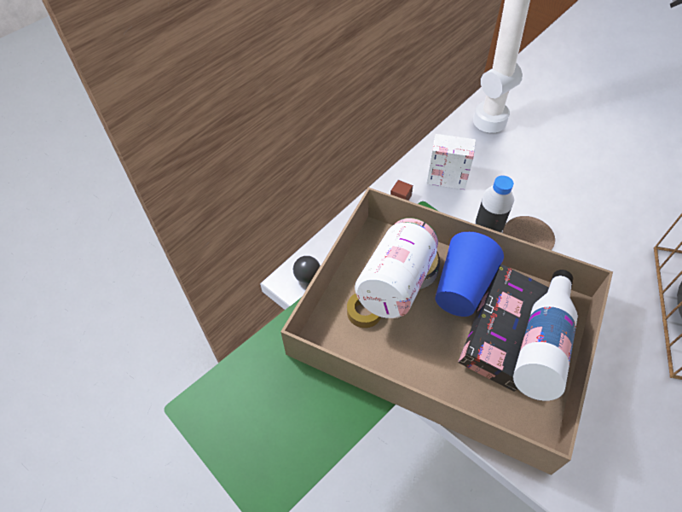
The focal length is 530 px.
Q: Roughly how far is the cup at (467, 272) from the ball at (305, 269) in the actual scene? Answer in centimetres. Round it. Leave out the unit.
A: 25
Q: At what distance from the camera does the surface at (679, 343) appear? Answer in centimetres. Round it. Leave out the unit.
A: 81
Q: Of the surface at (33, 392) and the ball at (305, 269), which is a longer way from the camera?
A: surface at (33, 392)
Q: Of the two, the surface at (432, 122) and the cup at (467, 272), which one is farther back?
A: surface at (432, 122)
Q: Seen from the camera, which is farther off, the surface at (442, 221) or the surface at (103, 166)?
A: surface at (103, 166)
